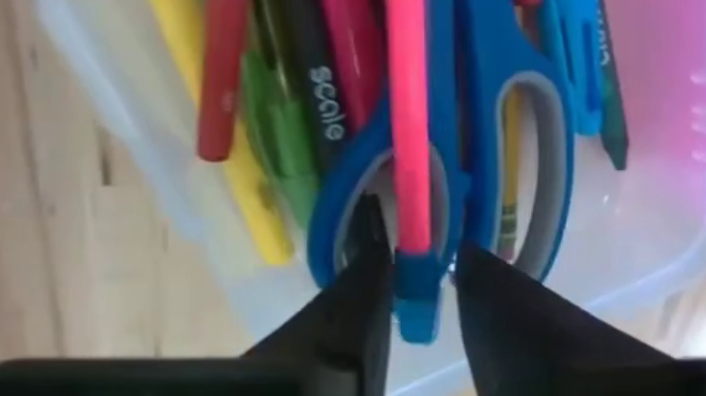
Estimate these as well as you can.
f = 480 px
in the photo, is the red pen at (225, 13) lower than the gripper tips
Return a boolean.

false

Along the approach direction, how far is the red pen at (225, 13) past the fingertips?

approximately 7 millimeters

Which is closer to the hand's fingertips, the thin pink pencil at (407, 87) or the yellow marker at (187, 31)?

the thin pink pencil

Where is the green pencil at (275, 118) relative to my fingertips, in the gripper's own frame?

left: 35 millimeters, then up: 29 millimeters, then forward: 18 millimeters

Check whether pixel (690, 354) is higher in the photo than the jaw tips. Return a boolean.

false

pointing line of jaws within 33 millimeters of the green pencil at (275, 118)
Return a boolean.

false

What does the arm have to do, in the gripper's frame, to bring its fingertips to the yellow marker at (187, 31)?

left: 53 millimeters, then up: 49 millimeters, then forward: 15 millimeters

